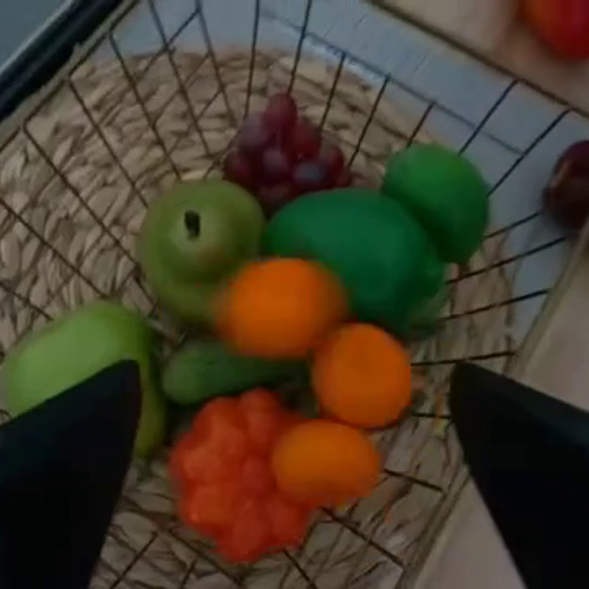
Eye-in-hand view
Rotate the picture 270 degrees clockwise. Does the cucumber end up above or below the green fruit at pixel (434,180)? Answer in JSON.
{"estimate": "below"}
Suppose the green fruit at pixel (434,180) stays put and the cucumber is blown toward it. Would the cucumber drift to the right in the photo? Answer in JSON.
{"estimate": "yes"}
